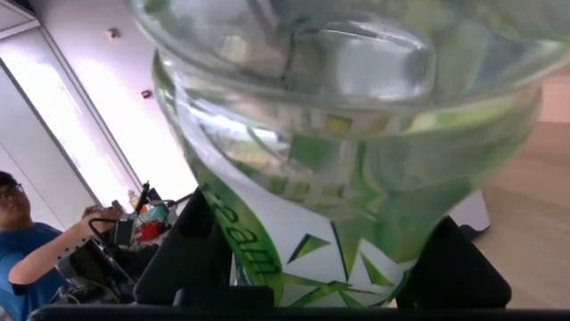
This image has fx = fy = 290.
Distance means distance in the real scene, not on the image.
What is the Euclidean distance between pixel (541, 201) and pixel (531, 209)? It's about 0.022 meters.
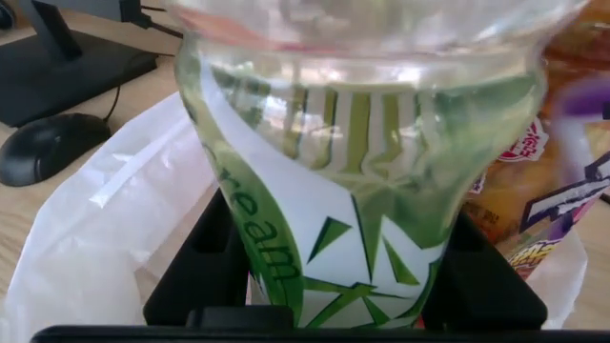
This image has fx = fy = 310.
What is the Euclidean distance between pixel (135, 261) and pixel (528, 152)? It's about 0.190 meters.
